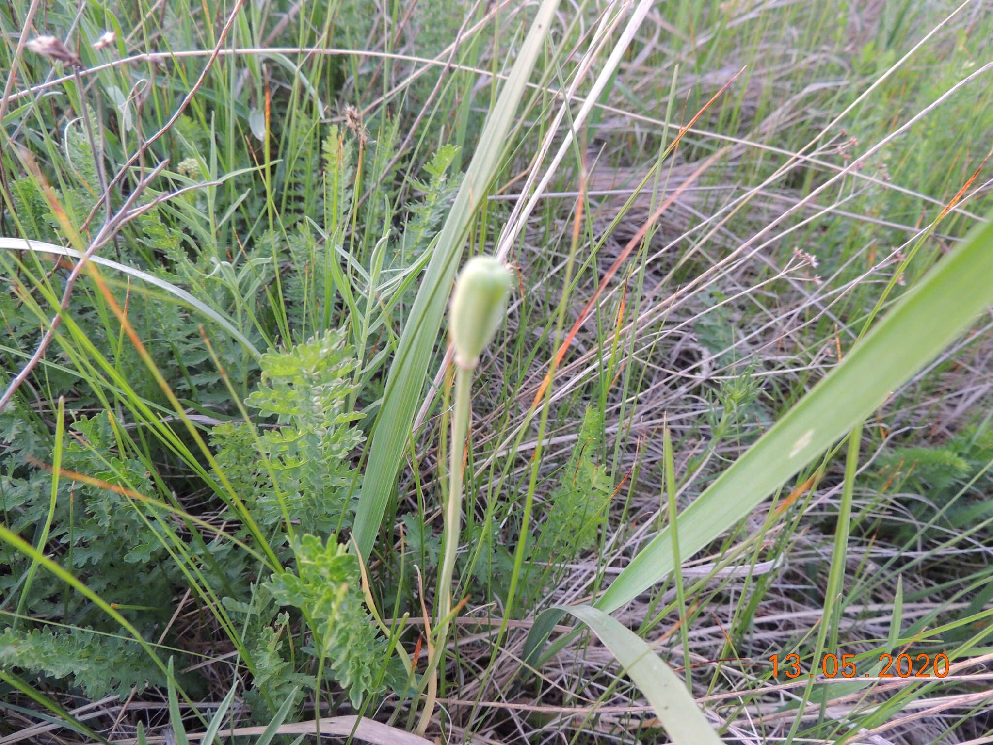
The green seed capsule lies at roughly 24.0 centimeters from the camera.
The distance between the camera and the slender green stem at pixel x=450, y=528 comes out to 30.3 centimeters.
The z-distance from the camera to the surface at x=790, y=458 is 29.9 centimeters.
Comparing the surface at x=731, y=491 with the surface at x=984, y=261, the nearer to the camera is the surface at x=984, y=261.
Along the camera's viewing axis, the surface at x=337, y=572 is 34.3 centimeters out.
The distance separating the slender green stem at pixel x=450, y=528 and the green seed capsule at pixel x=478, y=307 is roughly 10.1 centimeters.
